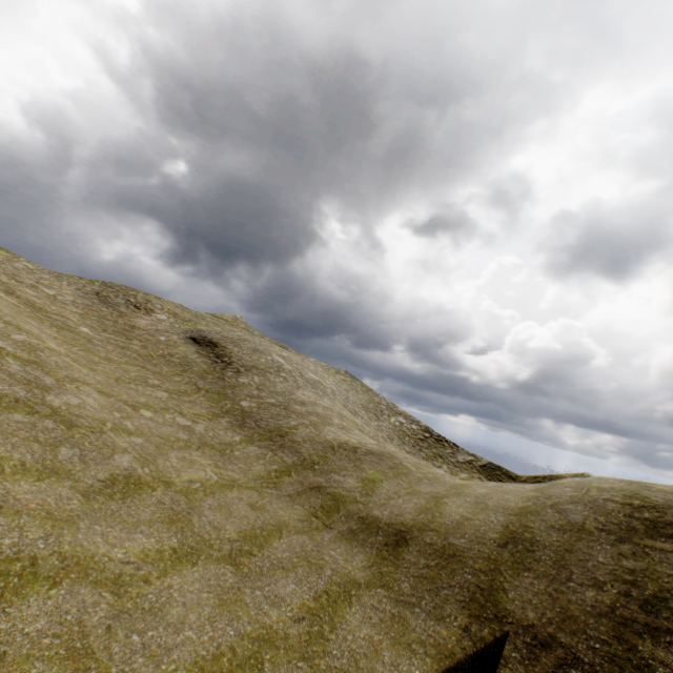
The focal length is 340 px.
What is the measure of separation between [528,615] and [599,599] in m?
2.03

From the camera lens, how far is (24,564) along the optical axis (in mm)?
6500

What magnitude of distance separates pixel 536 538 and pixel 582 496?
316 cm

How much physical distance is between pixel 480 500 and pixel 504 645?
228 inches

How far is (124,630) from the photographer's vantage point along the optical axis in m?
6.38

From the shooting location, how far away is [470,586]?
31.7 ft

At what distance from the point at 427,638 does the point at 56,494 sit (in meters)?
9.87

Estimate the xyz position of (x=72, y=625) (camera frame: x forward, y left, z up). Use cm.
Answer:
(602, 473, -516)

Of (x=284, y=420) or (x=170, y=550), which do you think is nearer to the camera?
(x=170, y=550)

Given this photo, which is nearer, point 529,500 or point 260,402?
point 529,500

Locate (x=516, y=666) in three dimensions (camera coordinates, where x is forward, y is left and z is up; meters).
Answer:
(7.81, -4.18, -7.65)

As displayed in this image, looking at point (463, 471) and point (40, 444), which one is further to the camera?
point (463, 471)

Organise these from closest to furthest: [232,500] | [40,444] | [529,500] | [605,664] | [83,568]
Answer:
[83,568] → [605,664] → [40,444] → [232,500] → [529,500]

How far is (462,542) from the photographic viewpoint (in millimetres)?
11289

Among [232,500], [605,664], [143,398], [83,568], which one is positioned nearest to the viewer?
[83,568]

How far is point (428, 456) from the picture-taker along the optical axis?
1415 inches

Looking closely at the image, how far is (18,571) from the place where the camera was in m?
6.32

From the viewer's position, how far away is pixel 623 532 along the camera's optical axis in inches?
428

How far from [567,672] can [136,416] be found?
1613 cm

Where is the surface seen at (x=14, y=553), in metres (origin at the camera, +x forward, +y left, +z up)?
(6.55, 6.27, -4.22)

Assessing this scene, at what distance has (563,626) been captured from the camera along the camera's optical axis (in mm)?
8477

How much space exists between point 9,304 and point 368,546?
2197 centimetres

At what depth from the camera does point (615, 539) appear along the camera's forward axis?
1065 cm
